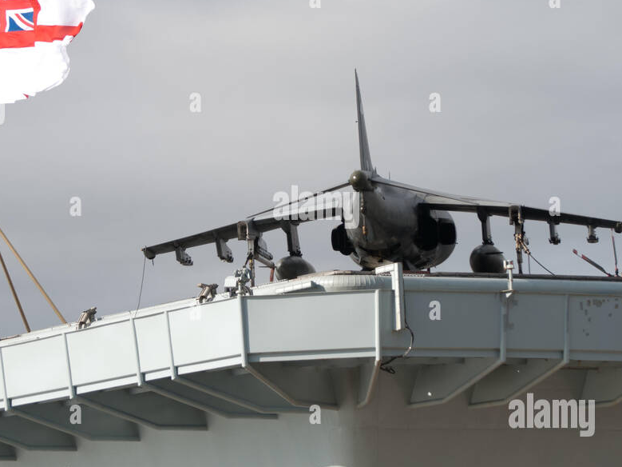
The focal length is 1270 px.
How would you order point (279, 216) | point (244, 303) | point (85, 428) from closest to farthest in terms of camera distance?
point (244, 303) < point (85, 428) < point (279, 216)

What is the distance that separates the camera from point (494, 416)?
23.1 metres

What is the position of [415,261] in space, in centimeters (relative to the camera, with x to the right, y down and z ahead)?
(280, 76, 3411)

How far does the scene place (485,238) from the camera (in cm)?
3642

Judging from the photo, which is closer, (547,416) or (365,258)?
(547,416)

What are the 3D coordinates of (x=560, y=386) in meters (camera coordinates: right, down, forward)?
(4.58, 2.81, 23.38)

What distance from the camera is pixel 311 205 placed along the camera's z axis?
3335cm

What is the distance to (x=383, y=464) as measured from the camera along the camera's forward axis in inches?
887

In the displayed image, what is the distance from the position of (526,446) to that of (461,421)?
150cm

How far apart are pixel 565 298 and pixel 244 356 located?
5.42 m

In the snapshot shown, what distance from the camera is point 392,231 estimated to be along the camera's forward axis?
32025mm

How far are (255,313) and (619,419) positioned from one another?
784 centimetres

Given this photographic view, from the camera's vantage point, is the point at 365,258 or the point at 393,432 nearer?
the point at 393,432

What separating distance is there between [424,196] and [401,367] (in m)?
12.8

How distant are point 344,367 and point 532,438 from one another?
421 cm

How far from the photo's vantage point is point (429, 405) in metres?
22.3

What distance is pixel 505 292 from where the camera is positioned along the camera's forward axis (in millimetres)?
20948

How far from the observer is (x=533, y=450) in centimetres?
2359

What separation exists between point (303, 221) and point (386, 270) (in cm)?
1359

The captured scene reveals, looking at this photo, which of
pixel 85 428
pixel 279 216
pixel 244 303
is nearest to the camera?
pixel 244 303

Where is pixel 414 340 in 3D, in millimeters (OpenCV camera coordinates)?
(1656, 1713, 20464)

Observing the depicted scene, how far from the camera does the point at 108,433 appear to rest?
2590 centimetres

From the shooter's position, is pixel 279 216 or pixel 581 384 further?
pixel 279 216
